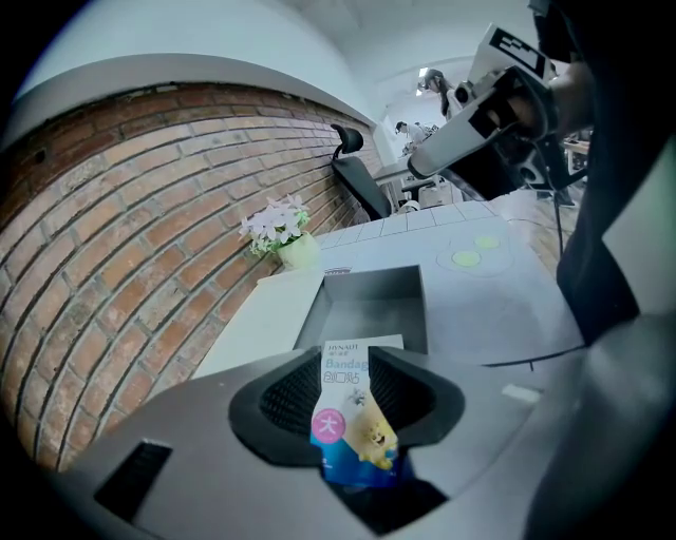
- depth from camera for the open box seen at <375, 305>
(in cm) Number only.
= 22.5
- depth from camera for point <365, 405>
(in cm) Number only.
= 11.4
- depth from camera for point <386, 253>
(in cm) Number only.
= 33.0
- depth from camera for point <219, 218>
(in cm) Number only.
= 34.9
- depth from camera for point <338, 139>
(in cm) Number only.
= 100.5
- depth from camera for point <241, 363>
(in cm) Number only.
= 14.9
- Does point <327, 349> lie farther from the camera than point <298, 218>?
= No
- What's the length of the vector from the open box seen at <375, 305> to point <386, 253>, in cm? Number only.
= 14.3
